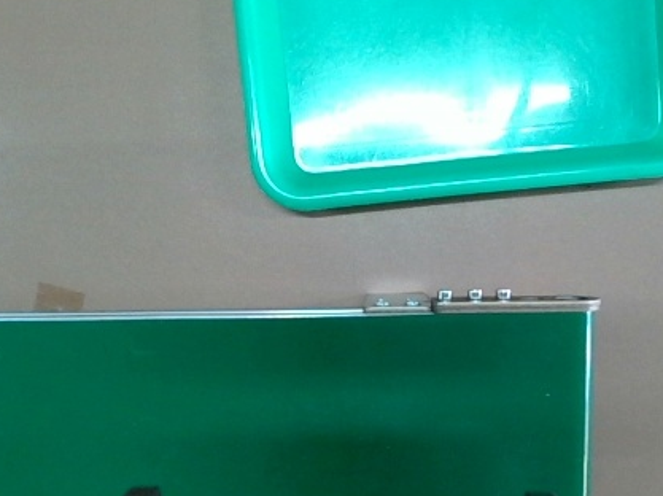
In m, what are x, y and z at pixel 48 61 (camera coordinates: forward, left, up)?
(0.383, 0.165, 0.109)

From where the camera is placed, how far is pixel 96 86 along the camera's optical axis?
380mm

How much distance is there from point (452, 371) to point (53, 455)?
205mm

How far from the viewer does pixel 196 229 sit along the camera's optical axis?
37.7 cm

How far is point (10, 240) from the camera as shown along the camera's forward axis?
392 millimetres

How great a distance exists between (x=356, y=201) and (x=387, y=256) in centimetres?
4.1

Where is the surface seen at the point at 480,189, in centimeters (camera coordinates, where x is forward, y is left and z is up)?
(33.4, -8.2, 3.2)

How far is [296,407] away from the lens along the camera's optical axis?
11.87 inches

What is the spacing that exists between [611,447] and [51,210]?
1.202 ft

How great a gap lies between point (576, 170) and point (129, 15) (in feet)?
0.887

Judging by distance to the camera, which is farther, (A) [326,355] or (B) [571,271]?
(B) [571,271]

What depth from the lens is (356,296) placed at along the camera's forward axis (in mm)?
366

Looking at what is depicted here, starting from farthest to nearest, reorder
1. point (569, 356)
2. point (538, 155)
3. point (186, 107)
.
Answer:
point (186, 107) > point (538, 155) > point (569, 356)

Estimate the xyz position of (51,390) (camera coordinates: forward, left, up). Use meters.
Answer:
(0.315, 0.139, -0.071)

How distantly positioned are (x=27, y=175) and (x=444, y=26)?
0.859 ft

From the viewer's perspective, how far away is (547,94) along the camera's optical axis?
1.133 feet

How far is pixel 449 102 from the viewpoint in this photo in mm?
353

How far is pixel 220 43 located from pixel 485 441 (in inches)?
10.46

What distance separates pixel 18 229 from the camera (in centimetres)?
39.1

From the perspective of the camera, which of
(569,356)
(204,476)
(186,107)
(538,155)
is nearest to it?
(569,356)

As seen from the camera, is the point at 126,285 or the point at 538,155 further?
the point at 126,285

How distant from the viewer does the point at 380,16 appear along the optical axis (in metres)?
0.357

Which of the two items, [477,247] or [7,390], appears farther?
[477,247]
